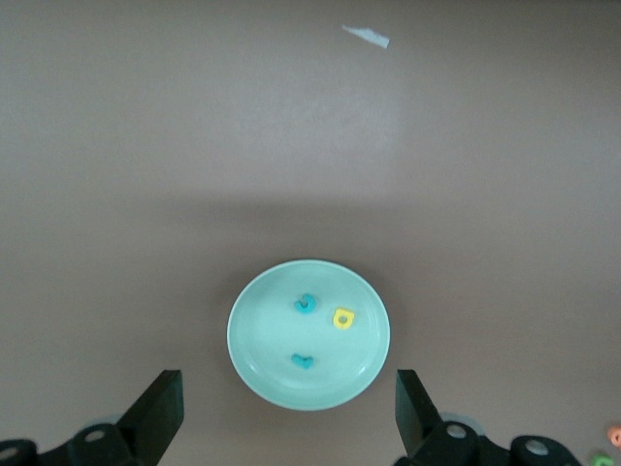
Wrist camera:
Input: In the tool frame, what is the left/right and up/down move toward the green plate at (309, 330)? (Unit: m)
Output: Right by 0.004 m; down by 0.082 m.
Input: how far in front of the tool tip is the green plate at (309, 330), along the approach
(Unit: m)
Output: Approx. 0.304 m.
